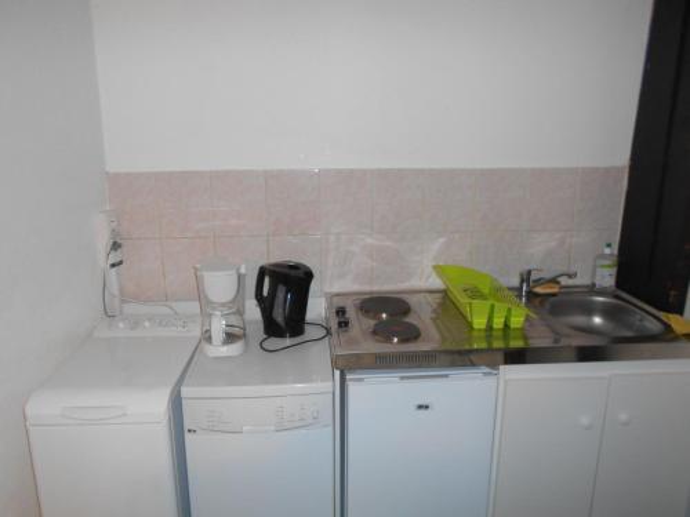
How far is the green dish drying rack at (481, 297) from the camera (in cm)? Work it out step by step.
Edges: (446, 264), (512, 329)
True span ~ 33.0 cm
Span in the image = sqrt((512 - 446)**2 + (329 - 264)**2) = 93 px
Focal length ~ 490 px
Depth = focal length * true span / span in the image = 490 * 33.0 / 93 = 173.9 cm
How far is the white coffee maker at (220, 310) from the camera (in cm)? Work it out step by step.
Edges: (222, 262), (222, 356)
True span ~ 32.3 cm
Span in the image = 356 - 262 = 94 px
Depth = focal length * true span / span in the image = 490 * 32.3 / 94 = 168.4 cm
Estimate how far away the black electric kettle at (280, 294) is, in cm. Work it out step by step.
Edges: (284, 260), (284, 338)
True span ~ 27.7 cm
Span in the image = 338 - 260 = 78 px
Depth = focal length * true span / span in the image = 490 * 27.7 / 78 = 174.0 cm
